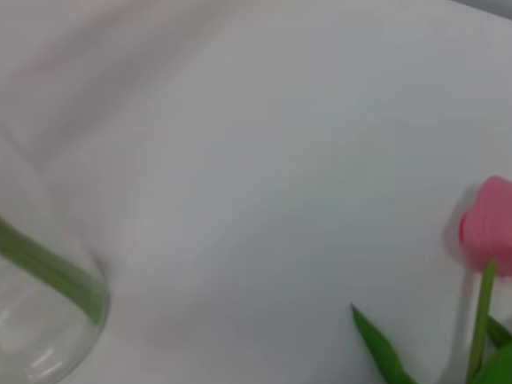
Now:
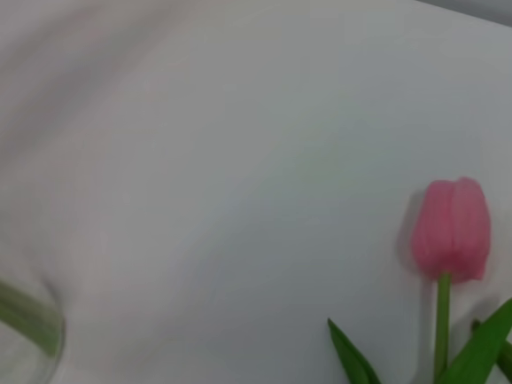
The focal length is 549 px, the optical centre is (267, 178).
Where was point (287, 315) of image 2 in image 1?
[312, 301]
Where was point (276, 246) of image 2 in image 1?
[305, 236]
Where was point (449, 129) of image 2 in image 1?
[479, 132]
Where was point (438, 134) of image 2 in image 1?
[467, 136]
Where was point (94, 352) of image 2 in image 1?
[135, 323]
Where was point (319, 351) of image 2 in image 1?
[340, 336]
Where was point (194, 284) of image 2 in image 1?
[227, 267]
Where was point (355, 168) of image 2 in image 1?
[385, 165]
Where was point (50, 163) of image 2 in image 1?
[100, 148]
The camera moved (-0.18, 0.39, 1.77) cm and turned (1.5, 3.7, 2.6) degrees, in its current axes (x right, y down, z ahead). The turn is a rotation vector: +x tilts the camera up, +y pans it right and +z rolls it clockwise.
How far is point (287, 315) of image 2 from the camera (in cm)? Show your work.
In image 1: (312, 301)
Lens distortion: small
Without the rotation = (312, 301) rotated by (-1.5, -3.7, -2.6) degrees = (282, 314)
Disparity in x = 282 - 287 = -5 px, too small to triangulate
Estimated depth ≈ 25.4 cm
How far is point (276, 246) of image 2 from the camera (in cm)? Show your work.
In image 1: (305, 236)
Lens distortion: small
Without the rotation = (305, 236) rotated by (-1.5, -3.7, -2.6) degrees = (272, 249)
Disparity in x = 272 - 276 = -4 px, too small to triangulate
Estimated depth ≈ 27.3 cm
